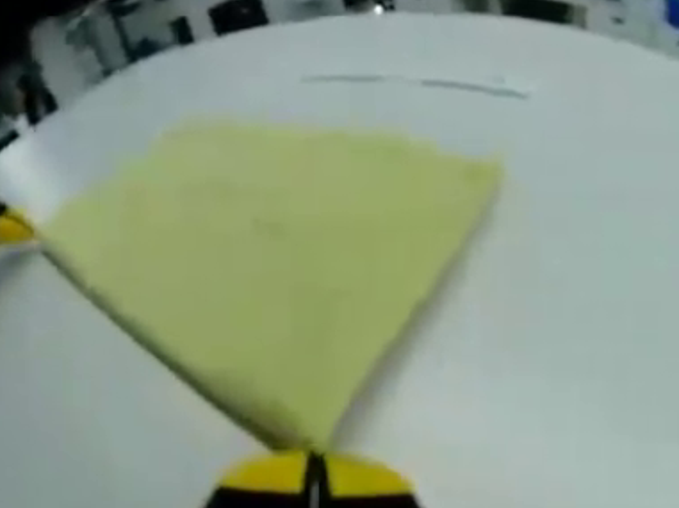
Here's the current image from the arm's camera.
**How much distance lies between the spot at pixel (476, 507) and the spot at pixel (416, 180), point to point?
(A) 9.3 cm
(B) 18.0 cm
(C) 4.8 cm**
B

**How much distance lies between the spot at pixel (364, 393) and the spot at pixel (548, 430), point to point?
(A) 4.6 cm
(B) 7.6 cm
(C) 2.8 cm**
B

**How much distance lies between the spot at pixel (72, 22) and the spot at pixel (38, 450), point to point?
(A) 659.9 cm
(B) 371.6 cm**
A

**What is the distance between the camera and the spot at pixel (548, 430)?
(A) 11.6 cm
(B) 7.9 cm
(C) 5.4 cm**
A

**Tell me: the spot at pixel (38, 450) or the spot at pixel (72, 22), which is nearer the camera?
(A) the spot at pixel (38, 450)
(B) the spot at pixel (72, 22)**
A

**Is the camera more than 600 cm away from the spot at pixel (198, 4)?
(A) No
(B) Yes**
A

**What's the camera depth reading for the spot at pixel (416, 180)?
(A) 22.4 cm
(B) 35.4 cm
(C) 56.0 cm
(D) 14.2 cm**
A

